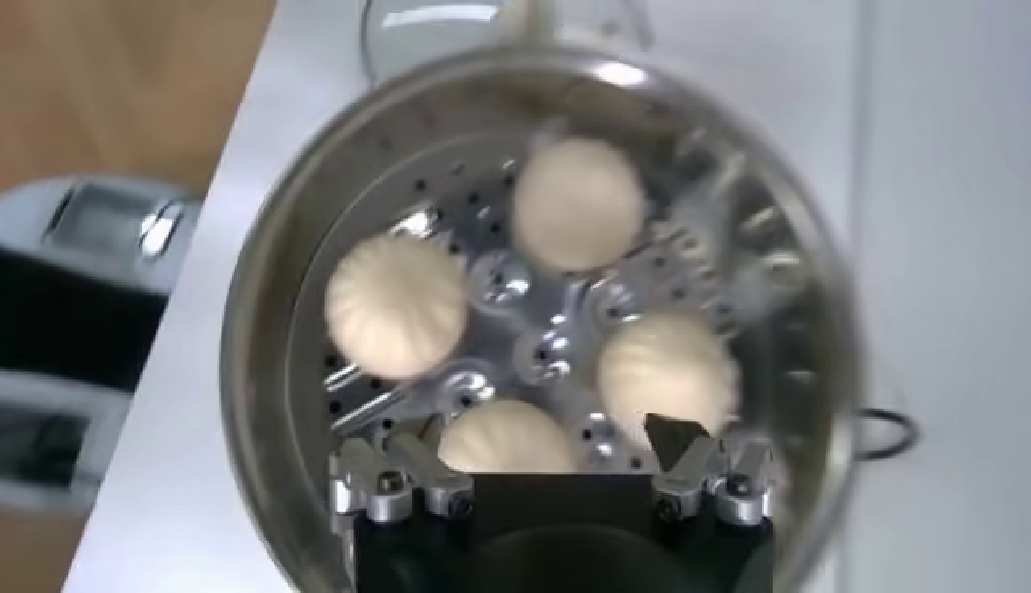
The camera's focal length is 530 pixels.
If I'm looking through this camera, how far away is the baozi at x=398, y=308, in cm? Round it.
About 26cm from the camera.

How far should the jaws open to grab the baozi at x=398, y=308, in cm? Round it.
About 7cm across.

